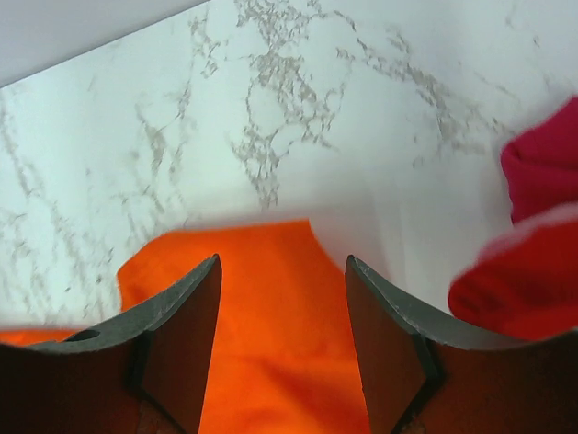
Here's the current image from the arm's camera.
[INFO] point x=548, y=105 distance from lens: 16.0 cm
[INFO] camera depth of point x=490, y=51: 16.9 cm
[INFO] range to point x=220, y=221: 22.8 cm
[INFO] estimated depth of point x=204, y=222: 23.3 cm
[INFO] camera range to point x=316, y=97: 20.2 cm
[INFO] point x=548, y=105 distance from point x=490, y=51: 3.6 cm
